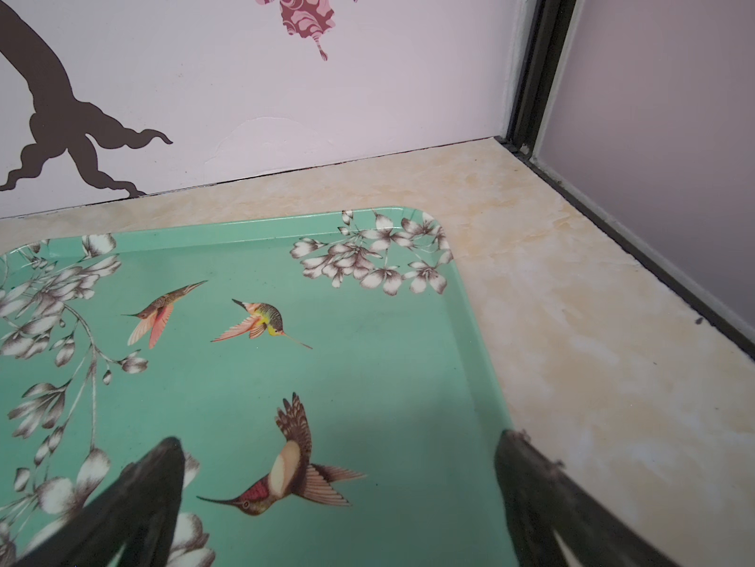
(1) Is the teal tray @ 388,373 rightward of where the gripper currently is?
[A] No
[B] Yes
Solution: B
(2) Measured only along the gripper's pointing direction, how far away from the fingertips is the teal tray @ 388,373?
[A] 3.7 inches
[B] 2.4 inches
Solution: A
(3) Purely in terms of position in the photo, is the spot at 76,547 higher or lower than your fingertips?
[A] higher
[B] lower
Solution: B
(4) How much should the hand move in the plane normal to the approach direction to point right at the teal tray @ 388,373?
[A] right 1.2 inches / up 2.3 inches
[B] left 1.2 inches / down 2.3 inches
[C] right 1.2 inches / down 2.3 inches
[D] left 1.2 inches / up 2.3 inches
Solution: C
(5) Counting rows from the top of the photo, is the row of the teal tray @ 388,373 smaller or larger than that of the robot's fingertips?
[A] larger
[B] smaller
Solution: B
